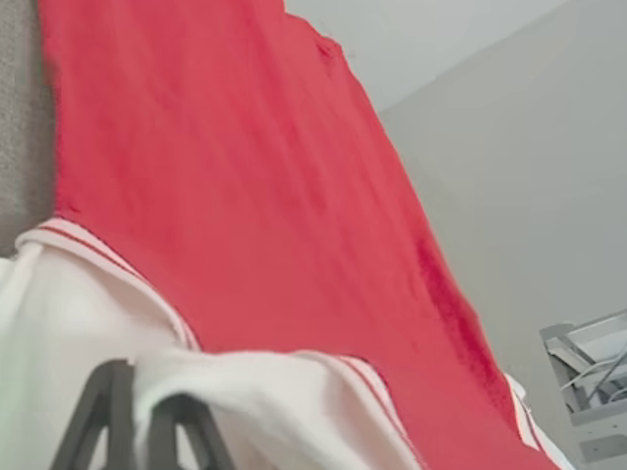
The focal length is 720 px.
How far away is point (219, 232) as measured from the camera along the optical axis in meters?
0.258

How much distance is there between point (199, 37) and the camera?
0.307 m

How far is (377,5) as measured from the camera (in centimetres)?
78.2

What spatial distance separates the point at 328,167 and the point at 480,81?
60.0cm

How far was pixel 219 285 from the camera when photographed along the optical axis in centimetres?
24.6

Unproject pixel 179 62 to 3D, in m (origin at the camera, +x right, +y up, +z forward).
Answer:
(-0.053, 0.069, 0.284)

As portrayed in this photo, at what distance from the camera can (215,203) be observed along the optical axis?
26.3 cm

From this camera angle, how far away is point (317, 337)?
0.294 m

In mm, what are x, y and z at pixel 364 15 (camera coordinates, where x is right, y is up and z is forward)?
(49, 230, 788)

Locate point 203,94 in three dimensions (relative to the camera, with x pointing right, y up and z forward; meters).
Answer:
(-0.044, 0.057, 0.288)

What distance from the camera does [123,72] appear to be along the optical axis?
24.7 cm

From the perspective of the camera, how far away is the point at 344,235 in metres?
0.348

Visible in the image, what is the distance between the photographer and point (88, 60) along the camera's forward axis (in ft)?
0.770
